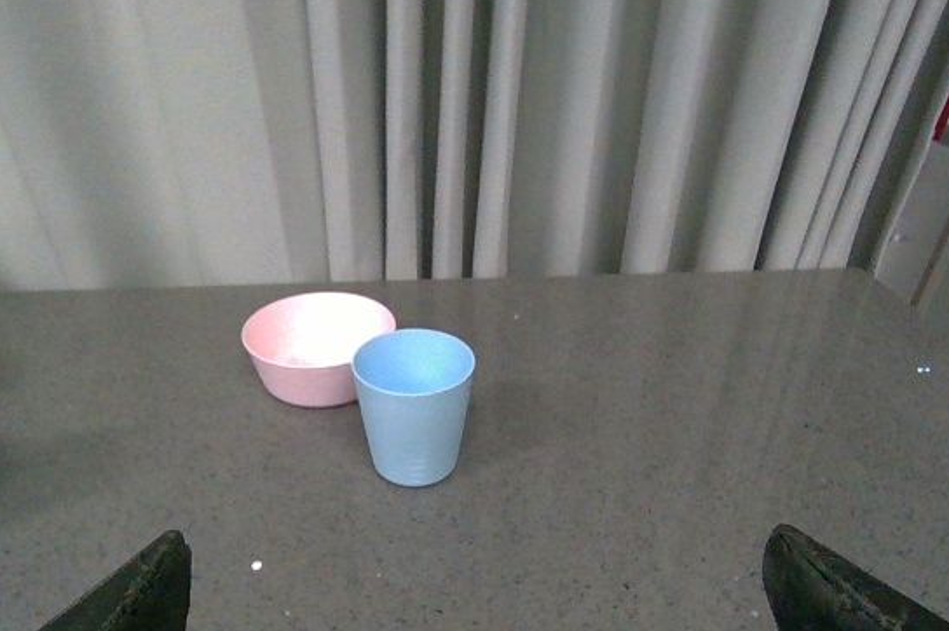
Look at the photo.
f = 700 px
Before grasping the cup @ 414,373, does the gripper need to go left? yep
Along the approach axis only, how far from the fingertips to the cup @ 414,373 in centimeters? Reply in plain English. Close to 34 cm.
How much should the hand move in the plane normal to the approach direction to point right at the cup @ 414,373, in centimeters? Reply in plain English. It's 1 cm to the left and 15 cm down in the gripper's frame.
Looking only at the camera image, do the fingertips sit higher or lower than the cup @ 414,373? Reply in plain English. The fingertips are lower in the camera image.
